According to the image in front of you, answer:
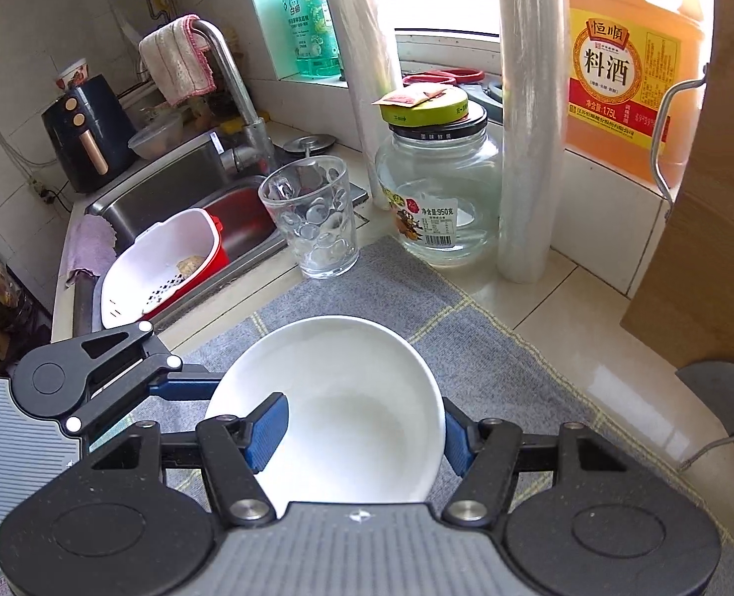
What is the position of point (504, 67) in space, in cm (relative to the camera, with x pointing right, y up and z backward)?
(9.2, 15.5, -20.2)

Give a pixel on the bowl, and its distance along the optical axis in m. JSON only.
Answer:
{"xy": [343, 413], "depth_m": 0.150}

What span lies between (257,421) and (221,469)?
0.032 metres

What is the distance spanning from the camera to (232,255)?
18.64 inches

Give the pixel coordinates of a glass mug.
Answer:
[310, 219]

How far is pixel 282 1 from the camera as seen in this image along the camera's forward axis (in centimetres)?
50.6

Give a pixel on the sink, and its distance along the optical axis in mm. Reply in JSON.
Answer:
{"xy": [174, 194], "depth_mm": 826}

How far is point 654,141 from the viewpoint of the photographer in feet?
0.504

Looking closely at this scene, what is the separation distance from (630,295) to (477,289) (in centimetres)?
14.8

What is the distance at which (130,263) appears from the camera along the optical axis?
1.673 feet

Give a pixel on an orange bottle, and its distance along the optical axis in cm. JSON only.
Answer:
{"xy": [631, 75], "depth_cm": 17.6}

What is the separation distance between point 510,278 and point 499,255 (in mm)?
23

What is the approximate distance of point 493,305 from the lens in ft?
1.000

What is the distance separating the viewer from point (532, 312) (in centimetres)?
29.4

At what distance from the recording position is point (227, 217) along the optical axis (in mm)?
531

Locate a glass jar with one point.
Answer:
[437, 194]

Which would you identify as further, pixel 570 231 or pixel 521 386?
pixel 570 231

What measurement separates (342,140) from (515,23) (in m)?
0.428

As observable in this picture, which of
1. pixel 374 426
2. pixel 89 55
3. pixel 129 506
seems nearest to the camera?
pixel 129 506

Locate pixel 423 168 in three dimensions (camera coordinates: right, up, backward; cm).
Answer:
(4.5, 10.4, -28.4)

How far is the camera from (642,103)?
18.2 centimetres

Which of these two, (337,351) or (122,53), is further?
(122,53)
